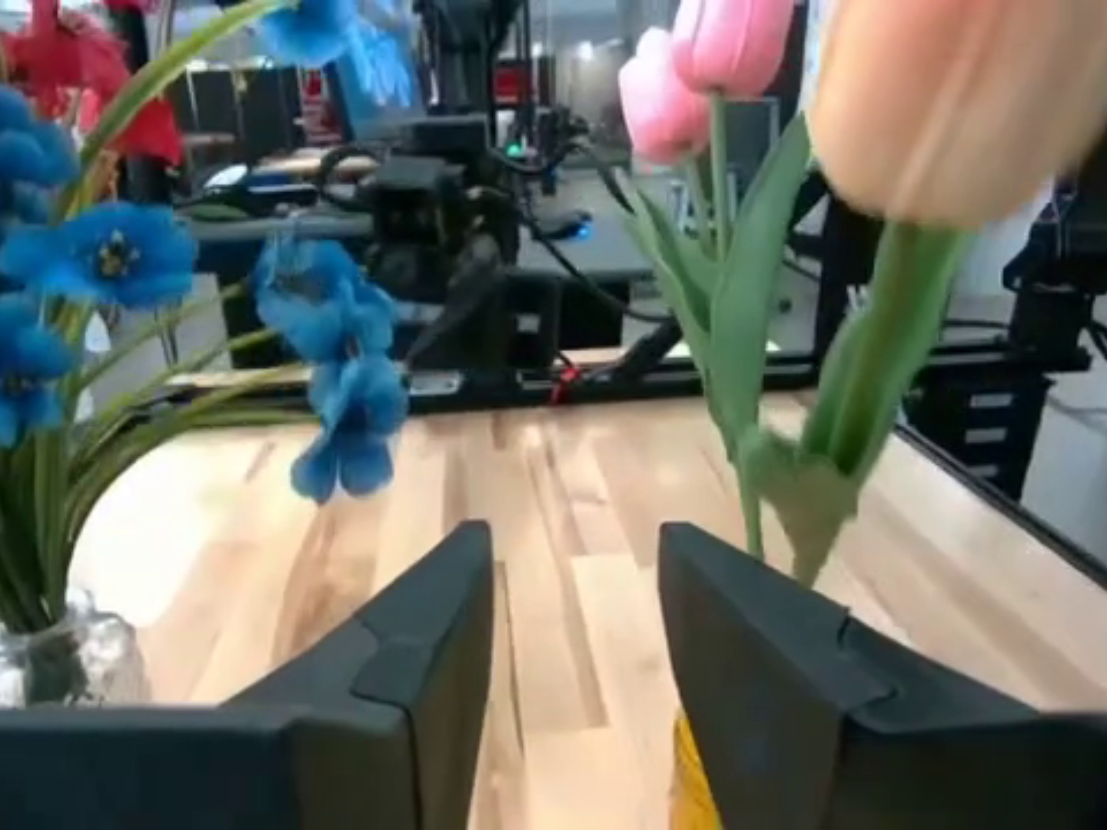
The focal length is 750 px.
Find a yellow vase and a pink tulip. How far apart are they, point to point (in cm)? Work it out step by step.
Yellow vase: pixel (686, 791), depth ≈ 26.2 cm
Pink tulip: pixel (727, 47), depth ≈ 21.7 cm
Offset in the image plane ≈ 24.0 cm
Depth offset = 26.2 - 21.7 = 4.5 cm
Distance = sqrt(offset in the image plane^2 + depth offset^2) = sqrt(24.0^2 + 4.5^2) = 24.4 cm
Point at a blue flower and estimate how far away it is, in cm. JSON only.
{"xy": [21, 358], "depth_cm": 16.7}
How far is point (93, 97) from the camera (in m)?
0.228
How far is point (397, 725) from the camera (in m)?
0.055
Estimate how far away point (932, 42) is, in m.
0.079
